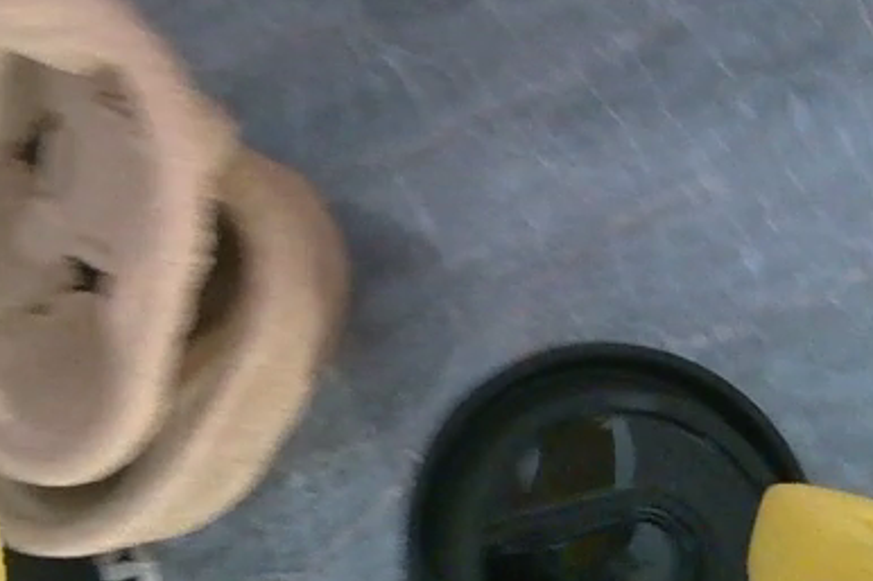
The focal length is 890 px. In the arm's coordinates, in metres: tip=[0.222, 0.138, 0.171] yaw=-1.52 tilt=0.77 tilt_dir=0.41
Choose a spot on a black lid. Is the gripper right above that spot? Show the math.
Black lid: at (591, 487)
Going straight down, the gripper lands at: (534, 475)
Error right in the image ≈ 0.012 m
Error up in the image ≈ -0.002 m
Image right, in the arm's axes = (cos(yaw), sin(yaw)) = (cos(-1.52), sin(-1.52)) = (0.051, -0.999)
Image up, in the arm's axes = (-sin(yaw), cos(yaw)) = (0.999, 0.051)
Move = error right × image right + error up × image up = 0.012 × (0.051, -0.999) + (-0.002) × (0.999, 0.051) = (-0.001, -0.012) m
Target = tip + move = (0.222, 0.138) + (-0.001, -0.012) = (0.221, 0.126) m
Length of the move = √((-0.001)² + (-0.012)²) = 0.012 m
Lined up (within 0.02 m)? 0.012 < 0.02, so yes
